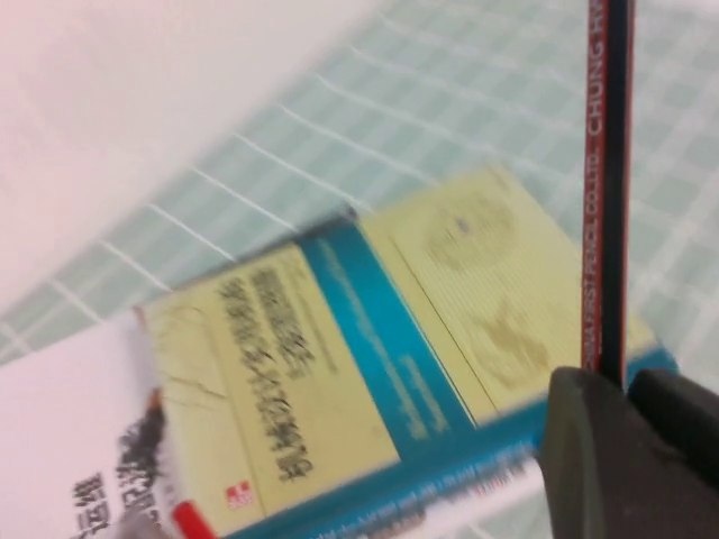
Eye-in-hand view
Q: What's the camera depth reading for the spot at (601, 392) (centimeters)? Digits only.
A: 10.2
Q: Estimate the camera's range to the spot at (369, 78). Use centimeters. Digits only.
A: 60.2
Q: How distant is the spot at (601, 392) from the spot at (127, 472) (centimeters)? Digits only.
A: 35.3
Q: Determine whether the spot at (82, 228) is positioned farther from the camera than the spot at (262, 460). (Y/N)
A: Y
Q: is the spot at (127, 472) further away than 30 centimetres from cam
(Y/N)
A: Y
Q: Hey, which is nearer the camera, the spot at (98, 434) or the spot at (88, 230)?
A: spot at (98, 434)
